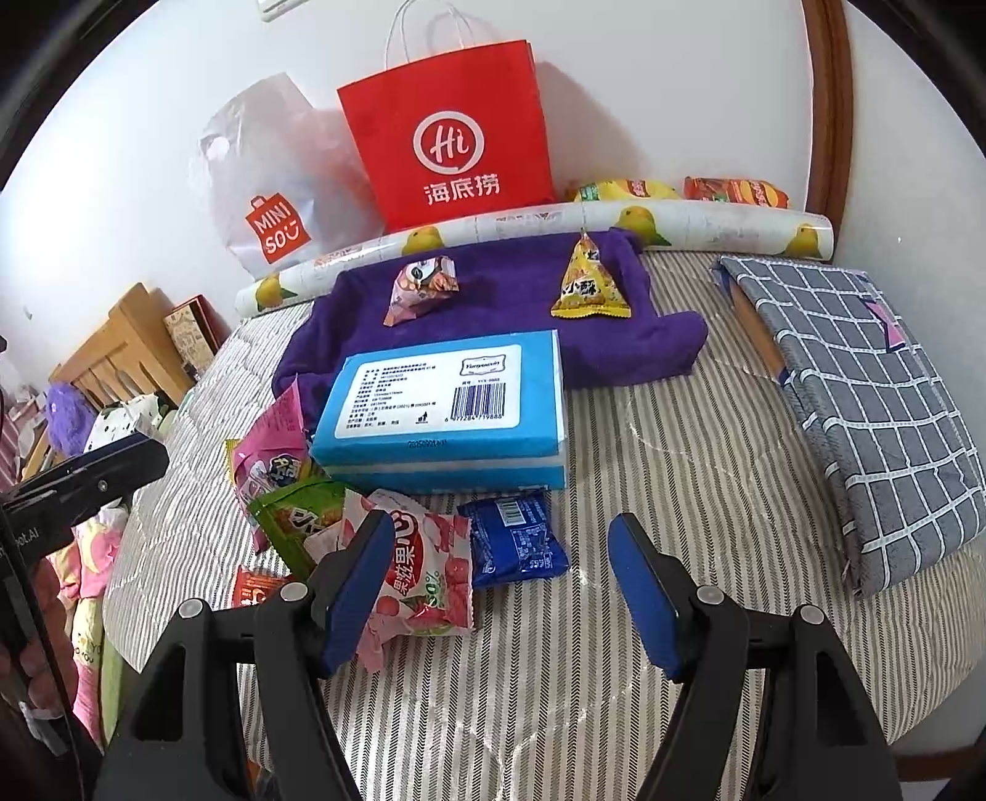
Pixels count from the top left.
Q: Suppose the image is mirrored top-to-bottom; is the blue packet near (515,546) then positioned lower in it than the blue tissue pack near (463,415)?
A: no
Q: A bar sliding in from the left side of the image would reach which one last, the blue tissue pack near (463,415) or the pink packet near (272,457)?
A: the blue tissue pack
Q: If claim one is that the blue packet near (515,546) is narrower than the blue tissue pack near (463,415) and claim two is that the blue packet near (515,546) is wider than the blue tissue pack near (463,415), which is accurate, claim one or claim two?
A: claim one
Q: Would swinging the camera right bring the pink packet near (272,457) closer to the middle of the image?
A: no
